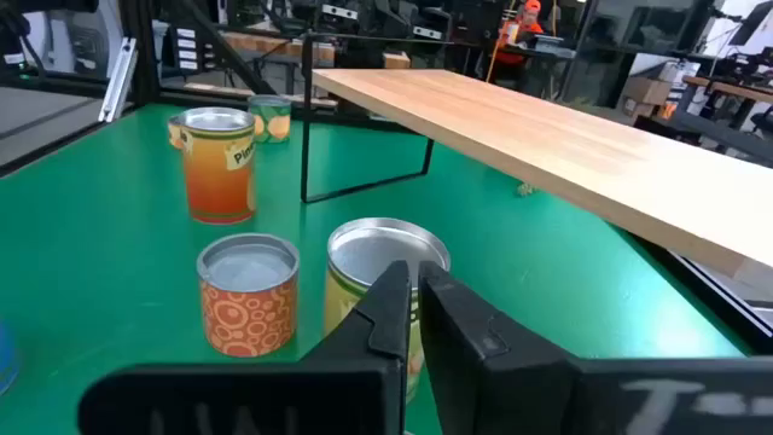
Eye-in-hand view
[request] Could you figure out which of the orange-labelled can at pixel (215, 127) and the green-labelled can at pixel (269, 106) is farther away?
[reply] the green-labelled can
[request] What's the real length of the orange-labelled can at pixel (215, 127), longest dimension? (Unit: m)
[reply] 0.110 m
